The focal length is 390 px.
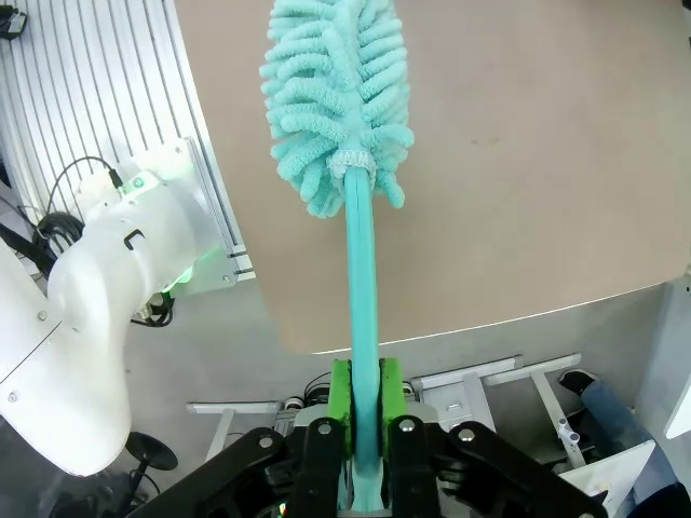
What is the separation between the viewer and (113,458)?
0.960 ft

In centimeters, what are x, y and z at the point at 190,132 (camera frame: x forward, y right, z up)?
(50.1, -21.6, 19.1)

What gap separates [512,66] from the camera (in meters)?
0.327

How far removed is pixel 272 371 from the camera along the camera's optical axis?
1737 millimetres

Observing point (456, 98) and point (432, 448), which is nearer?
point (432, 448)

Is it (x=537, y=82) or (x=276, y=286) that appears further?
(x=276, y=286)

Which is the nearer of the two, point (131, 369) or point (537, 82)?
point (537, 82)

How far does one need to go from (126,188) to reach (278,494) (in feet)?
1.749

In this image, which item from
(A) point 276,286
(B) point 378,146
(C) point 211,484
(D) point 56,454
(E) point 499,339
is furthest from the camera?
(E) point 499,339

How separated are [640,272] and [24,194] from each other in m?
1.016

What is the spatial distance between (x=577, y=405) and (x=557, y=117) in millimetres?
1854

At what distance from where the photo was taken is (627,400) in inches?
66.54

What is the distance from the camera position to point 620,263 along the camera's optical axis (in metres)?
0.412

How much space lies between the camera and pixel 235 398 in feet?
6.003

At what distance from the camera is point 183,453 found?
6.881 ft

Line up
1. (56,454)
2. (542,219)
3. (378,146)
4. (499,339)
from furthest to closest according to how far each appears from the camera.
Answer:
(499,339), (542,219), (56,454), (378,146)

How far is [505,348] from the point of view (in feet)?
5.039

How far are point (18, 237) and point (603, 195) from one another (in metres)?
0.899

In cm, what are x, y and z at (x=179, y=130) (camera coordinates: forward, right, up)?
(49.9, -23.3, 19.5)

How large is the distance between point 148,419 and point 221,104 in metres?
2.187

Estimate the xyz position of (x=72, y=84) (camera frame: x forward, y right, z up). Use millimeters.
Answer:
(465, -430, 291)

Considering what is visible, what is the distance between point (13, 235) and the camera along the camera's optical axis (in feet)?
1.676

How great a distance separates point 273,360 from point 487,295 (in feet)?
4.635
